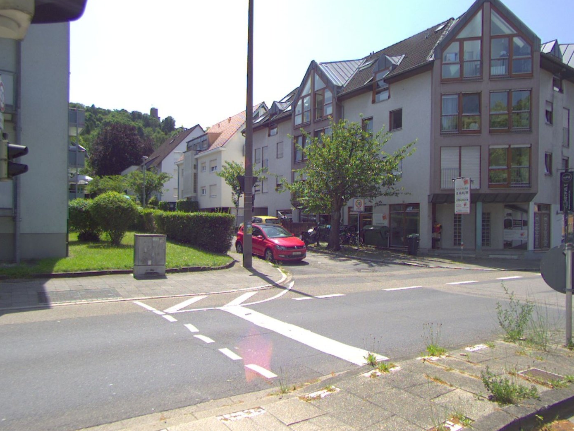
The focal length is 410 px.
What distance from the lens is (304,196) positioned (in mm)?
27452

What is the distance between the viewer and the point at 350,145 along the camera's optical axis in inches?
877

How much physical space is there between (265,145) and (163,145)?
36.2 m

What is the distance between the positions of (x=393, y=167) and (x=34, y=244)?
18.0 metres

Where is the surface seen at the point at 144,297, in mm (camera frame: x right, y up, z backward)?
(-3193, -1740, -8799)

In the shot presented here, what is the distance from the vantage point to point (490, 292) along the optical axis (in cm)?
1024

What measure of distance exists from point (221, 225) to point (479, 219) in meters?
16.2

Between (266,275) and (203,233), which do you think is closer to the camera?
(266,275)

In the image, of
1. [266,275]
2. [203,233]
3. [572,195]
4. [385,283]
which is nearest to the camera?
[385,283]

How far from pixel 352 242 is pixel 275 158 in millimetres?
13921

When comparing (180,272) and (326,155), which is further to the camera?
(326,155)

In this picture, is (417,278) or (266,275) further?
(417,278)

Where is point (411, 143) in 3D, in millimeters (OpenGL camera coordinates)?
(7278, 4052, -24893)

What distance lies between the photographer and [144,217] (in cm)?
2306

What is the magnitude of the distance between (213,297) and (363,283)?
4.58 metres

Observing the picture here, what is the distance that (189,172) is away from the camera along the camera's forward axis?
4954 centimetres

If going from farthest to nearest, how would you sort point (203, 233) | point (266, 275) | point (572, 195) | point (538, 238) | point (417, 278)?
point (572, 195) > point (538, 238) > point (203, 233) > point (417, 278) > point (266, 275)

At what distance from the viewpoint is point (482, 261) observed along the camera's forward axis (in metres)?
19.4

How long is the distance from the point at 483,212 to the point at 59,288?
75.1 feet

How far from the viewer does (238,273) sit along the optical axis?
12377 mm

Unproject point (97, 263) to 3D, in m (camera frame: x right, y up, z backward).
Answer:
(-5.42, -1.32, -11.21)

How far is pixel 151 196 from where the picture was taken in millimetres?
57594

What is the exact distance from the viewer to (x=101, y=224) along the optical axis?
1642 cm
